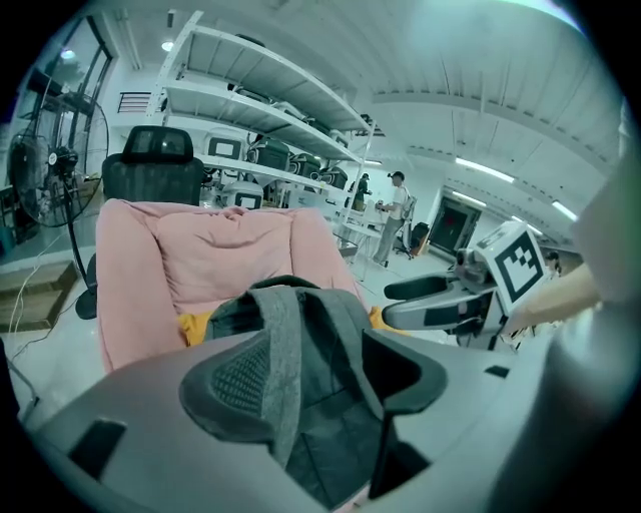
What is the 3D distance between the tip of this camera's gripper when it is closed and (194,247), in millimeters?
341

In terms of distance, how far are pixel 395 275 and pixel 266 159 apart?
268.9 cm

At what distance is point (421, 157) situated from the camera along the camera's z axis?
3205 millimetres

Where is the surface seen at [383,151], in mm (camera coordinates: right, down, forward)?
(1953, -3285, 4013)

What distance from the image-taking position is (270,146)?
3.397 feet

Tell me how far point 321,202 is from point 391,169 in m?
4.099

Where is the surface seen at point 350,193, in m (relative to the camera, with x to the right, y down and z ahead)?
(0.350, -0.749, 1.726)

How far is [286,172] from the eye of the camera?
3.658ft

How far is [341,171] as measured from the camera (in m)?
1.582

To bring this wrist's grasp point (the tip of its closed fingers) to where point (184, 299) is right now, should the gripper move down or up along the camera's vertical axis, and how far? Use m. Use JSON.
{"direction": "down", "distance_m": 0.044}

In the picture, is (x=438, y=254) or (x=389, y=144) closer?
(x=389, y=144)

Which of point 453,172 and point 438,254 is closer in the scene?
point 453,172

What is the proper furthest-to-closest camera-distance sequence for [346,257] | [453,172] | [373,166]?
[373,166]
[453,172]
[346,257]

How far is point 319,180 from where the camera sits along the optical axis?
1.550 m

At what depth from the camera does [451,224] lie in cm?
479.0

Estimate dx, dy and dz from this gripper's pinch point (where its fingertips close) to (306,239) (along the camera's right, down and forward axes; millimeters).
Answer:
(-56, -110, 410)

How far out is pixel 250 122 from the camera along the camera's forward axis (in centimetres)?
103.0

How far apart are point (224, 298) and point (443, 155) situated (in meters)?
4.749

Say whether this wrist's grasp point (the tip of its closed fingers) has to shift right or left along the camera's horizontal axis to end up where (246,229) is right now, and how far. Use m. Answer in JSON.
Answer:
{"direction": "left", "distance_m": 0.203}

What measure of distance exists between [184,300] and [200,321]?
75 millimetres

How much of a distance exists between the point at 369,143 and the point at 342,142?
1.101ft

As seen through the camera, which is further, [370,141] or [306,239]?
[370,141]

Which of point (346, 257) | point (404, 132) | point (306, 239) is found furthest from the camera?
point (404, 132)

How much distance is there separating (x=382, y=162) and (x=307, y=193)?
4198mm

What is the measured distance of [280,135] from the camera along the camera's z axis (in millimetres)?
1282

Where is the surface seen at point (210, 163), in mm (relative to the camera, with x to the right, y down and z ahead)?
(-672, -565, 720)

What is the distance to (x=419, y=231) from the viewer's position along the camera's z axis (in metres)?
3.984
